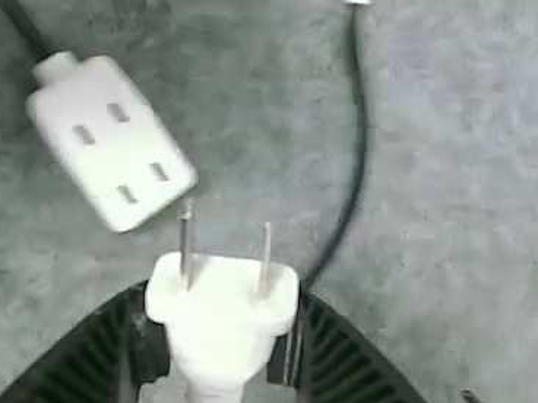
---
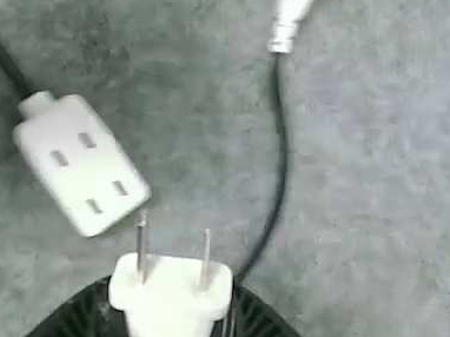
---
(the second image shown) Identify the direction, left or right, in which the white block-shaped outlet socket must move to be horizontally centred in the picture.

right

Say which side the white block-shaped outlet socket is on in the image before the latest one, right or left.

left

